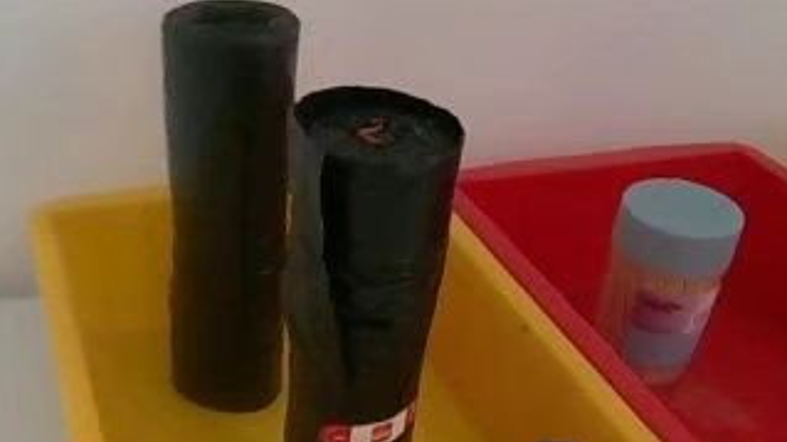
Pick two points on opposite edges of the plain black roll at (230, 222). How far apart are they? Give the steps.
True size ~ 16.5 cm
Edge pixels: (230, 1), (230, 411)
Size in the image = 411 - 1 = 410 px
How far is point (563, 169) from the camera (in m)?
0.471
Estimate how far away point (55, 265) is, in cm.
38.4
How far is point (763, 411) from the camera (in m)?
0.434
